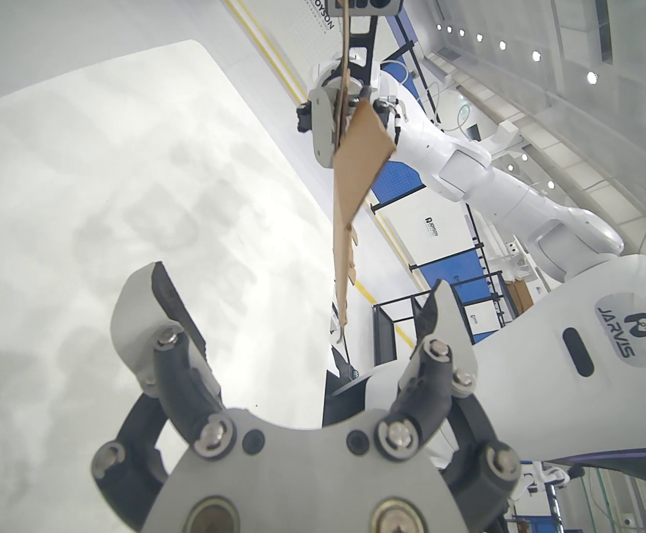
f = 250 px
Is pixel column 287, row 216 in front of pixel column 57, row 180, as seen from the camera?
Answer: No.
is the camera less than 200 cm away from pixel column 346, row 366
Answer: Yes.
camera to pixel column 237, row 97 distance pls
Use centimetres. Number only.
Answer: 53.6
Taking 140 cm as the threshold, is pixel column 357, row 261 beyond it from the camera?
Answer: Yes.
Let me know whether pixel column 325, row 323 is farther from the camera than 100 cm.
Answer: No.
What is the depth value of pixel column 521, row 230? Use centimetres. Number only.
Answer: 48.6
